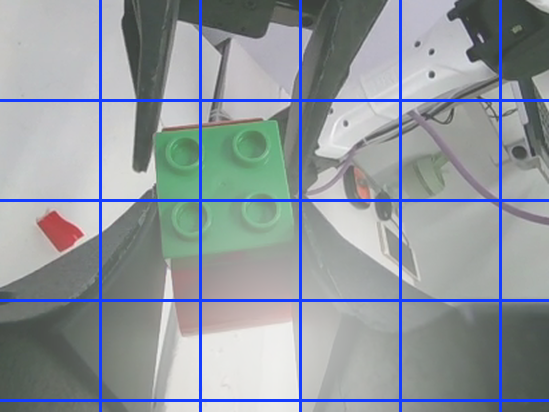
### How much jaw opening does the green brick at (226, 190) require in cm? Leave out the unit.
3.0

